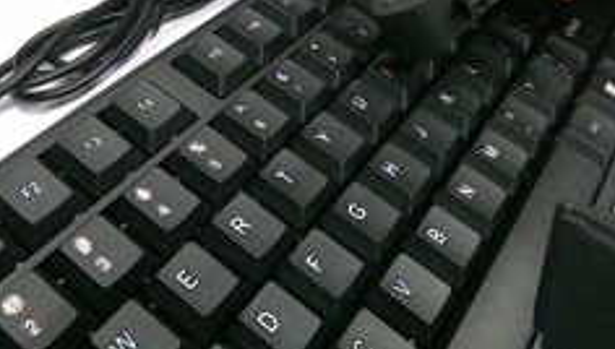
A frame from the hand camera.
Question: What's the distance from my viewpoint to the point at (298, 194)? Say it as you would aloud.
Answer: One hundred forty-two millimetres.

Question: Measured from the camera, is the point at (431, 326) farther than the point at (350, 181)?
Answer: No.

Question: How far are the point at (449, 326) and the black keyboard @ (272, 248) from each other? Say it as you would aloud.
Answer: Forty-five millimetres.

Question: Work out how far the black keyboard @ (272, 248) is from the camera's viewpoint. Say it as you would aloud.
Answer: One hundred thirty-one millimetres.

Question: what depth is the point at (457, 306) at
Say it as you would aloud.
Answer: One hundred forty-four millimetres.

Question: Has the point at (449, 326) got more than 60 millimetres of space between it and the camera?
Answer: Yes.

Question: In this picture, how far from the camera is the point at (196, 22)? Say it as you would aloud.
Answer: Two hundred three millimetres.

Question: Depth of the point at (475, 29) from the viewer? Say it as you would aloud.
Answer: Two hundred fourteen millimetres.

